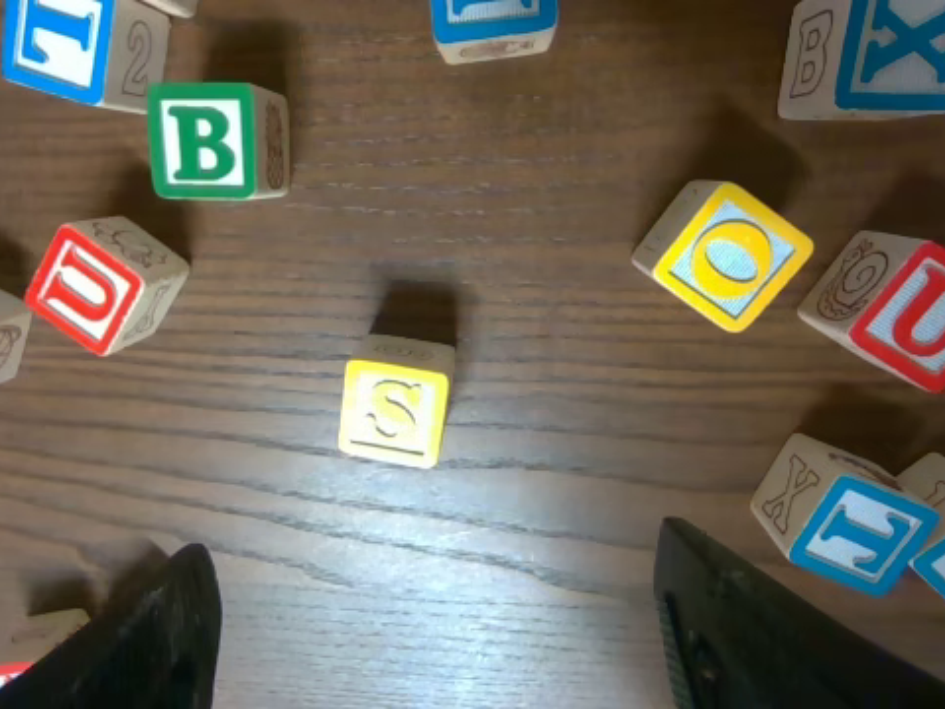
After mirroring the image left-to-right, is the yellow cube at 723,253 on the right or left side? Answer: Left
Is the yellow cube at 723,253 farther from the right or left edge of the photo? Answer: Left
